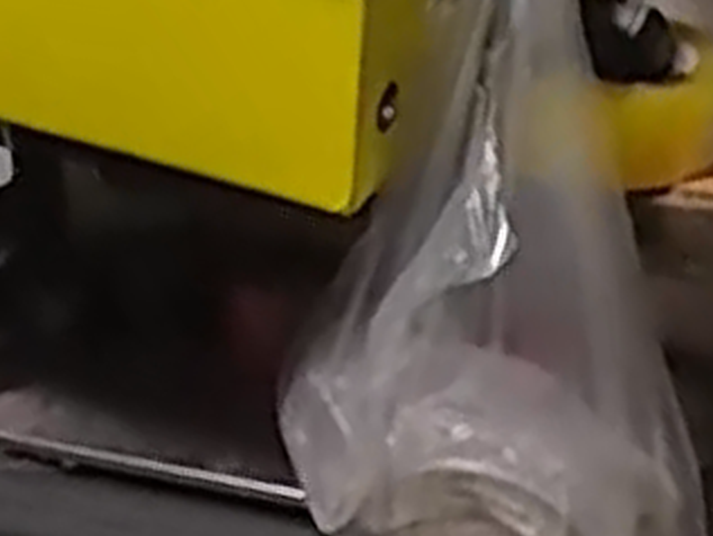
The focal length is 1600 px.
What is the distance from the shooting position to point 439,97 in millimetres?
801

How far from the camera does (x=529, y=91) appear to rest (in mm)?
778

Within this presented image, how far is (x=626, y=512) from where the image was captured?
2.723 feet

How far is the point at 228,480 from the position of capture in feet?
3.423

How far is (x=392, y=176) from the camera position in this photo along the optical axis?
82.4cm

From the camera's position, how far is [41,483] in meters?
1.040

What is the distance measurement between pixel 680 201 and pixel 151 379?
1.717 ft

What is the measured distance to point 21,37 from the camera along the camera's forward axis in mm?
824

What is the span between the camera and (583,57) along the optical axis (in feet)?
2.619

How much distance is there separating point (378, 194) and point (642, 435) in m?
0.185

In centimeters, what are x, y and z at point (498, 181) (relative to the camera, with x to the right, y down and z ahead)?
(6.7, -4.1, 76.0)

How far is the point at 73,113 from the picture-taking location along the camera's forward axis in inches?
32.80

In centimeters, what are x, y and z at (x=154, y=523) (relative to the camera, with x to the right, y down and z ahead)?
(-12.9, 16.2, 101.5)

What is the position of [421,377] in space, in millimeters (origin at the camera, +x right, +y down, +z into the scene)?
(33, 57, 833)

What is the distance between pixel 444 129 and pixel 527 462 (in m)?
0.170

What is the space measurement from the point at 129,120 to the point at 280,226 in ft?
1.039

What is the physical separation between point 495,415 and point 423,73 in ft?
0.587
